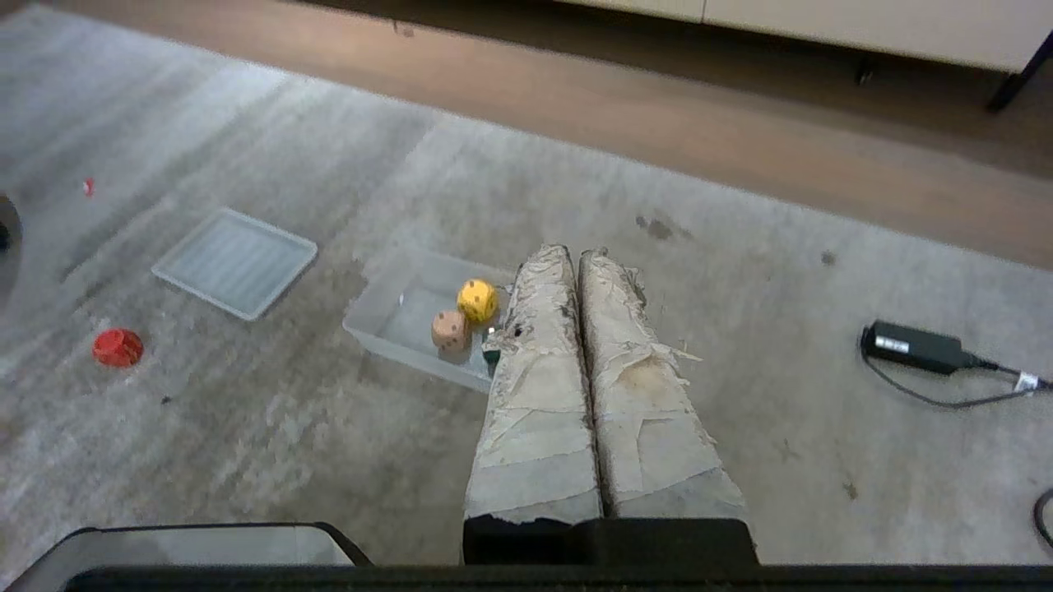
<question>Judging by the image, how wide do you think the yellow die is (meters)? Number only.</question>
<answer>0.064</answer>
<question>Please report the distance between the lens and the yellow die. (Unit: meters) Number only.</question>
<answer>0.820</answer>
